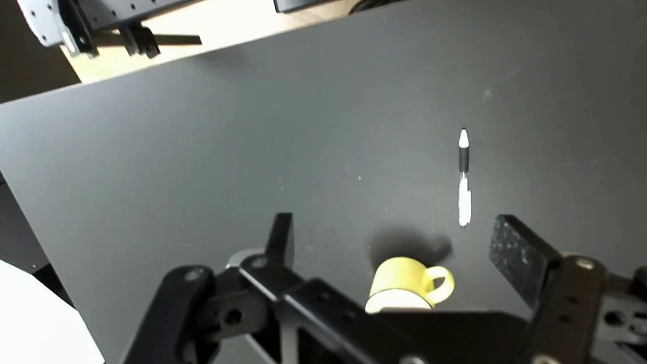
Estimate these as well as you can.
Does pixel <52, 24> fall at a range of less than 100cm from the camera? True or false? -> True.
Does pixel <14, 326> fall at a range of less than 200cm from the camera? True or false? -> True.
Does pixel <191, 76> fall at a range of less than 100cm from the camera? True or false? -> True.
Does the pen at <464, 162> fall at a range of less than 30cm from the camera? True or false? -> False.
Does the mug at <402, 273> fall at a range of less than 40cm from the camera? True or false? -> False.
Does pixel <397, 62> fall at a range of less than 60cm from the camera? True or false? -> True.
